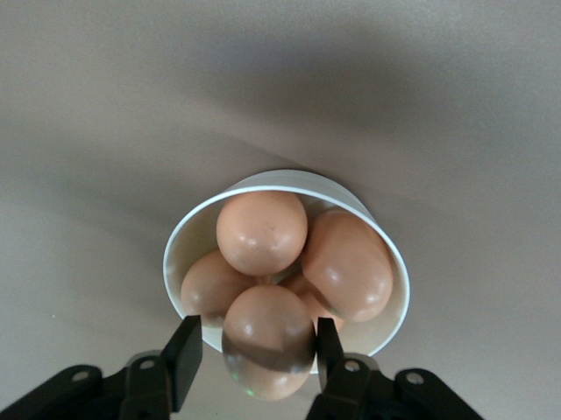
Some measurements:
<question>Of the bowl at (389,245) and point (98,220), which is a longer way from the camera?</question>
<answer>Point (98,220).</answer>
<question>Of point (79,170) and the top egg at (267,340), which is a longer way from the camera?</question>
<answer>Point (79,170).</answer>
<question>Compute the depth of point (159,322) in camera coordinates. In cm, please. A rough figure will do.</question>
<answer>26 cm.</answer>
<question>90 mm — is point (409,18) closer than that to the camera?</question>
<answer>No.</answer>
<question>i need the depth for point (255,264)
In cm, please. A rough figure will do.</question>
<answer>15 cm.</answer>
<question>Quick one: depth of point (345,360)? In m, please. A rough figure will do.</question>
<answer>0.12 m.</answer>
